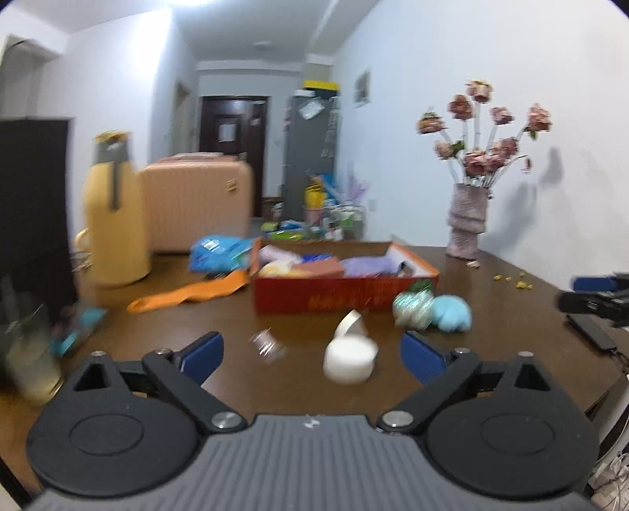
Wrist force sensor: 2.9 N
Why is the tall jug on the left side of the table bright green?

It isn't green; it's yellow.

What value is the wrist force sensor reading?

The wrist force sensor reads 2.9 N.

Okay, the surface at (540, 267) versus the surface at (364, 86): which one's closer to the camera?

The surface at (540, 267)

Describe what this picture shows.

A dark gripper with blue-tipped jaws faces a cluttered brown table holding an open red box, a vase of flowers, a yellow jug and other small items, with a pale suitcase and a hallway door behind.

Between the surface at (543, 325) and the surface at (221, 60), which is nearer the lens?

The surface at (543, 325)

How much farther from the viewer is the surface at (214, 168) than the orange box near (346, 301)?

17.2 centimetres

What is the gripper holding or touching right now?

Nothing; it's empty.

